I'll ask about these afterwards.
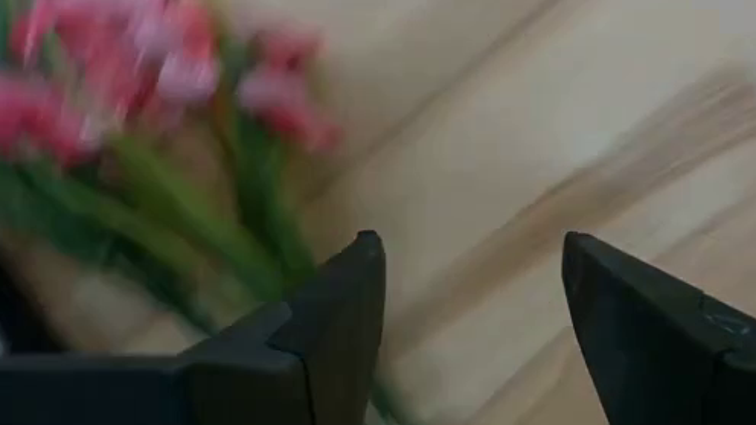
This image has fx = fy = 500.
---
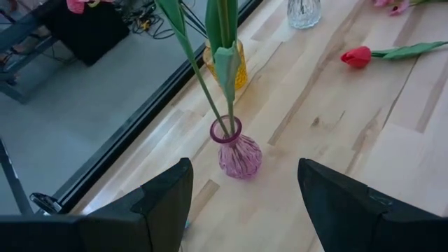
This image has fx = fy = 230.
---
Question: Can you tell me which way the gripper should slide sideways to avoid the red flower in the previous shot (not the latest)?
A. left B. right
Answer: B. right

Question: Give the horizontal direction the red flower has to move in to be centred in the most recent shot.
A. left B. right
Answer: A. left

